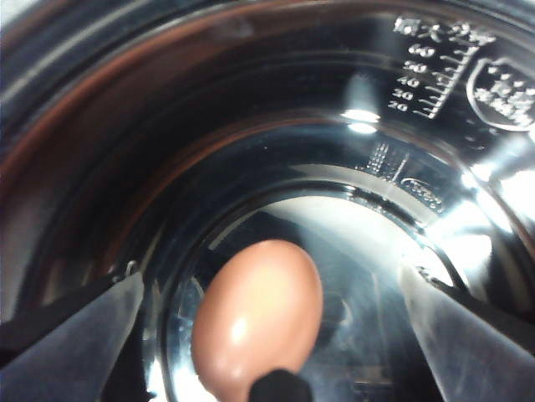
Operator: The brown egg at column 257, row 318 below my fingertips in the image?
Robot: Yes.
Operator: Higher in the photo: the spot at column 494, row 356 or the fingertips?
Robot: The fingertips.
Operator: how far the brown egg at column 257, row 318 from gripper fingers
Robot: ~0.8 in.
